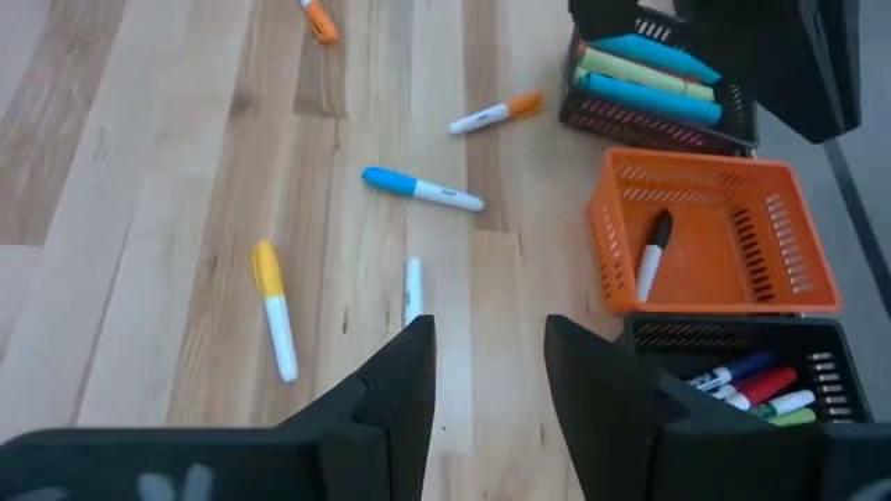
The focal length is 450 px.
A curtain drawn across the picture starting from the right side would cover which first, the blue-capped marker at x=387, y=180 or the purple marker at x=741, y=368? Answer: the purple marker
Someone named the side of the blue-capped marker at x=387, y=180 that the purple marker at x=741, y=368 is on and got it right. Which side did they name, right or left? Answer: right
Turning the photo upside down by spinning it 180 degrees, on which side would the yellow cap at x=267, y=273 appear, left or right? Answer: right
